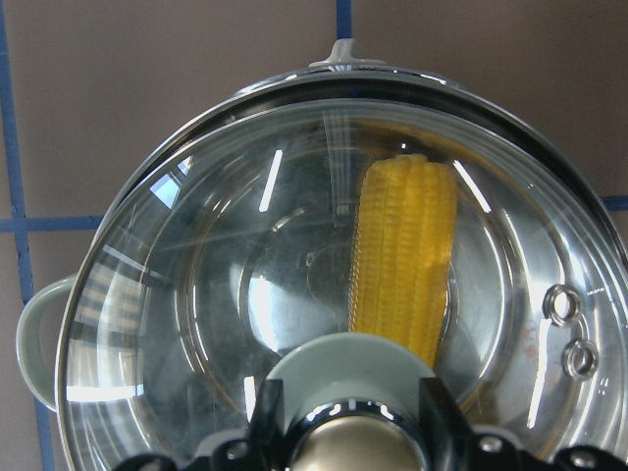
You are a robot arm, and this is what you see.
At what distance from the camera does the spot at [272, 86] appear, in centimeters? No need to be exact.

That's 18 centimeters.

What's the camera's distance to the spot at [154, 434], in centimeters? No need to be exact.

Maybe 22 centimeters.

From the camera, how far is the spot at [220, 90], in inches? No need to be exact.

I'd say 12 inches.

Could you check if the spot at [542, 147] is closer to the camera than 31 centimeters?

Yes.

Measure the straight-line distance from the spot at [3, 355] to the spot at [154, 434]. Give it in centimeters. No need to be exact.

21 centimeters or so.

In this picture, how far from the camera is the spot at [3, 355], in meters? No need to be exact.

It's about 0.35 meters away.

